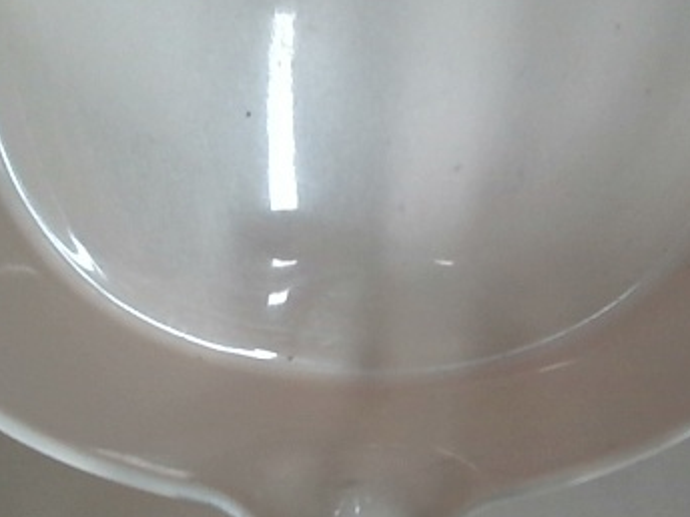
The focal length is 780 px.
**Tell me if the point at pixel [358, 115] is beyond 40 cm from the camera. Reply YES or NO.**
NO.

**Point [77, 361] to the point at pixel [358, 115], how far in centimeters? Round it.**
The distance is about 9 cm.

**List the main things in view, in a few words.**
a glossy pale vessel with a spout-like lip, containing what looks like clear liquid

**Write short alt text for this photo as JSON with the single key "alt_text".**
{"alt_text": "Close-up from above of a glossy, pale pinkish-grey container with a curved rim and bright light reflections"}

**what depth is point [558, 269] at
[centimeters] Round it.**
19 cm.

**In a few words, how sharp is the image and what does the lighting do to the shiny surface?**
slightly soft; bright white reflections

